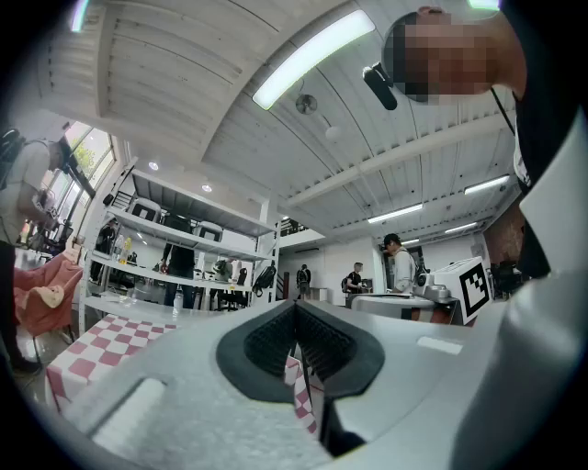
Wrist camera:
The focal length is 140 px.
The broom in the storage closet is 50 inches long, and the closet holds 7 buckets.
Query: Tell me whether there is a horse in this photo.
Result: No, there is no horse in this photo.
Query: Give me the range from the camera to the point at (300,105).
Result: 1.06 metres
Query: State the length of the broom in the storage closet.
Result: 50 inches
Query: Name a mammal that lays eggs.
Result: The platypus is a mammal that lays eggs.
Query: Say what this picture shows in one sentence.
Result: It shows a fisheye view from a gripper in a white-ceilinged workspace with shelves, tables and several people.
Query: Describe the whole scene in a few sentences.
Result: This is a wide, fisheye-style view of a bright indoor workspace with a white ceiling and long strip lights. Open shelves stand on the left near a red-and-white checked surface, and several people are standing around the room. Dark gripper jaws are in the foreground, and a person with a blurred face leans in at the upper right.
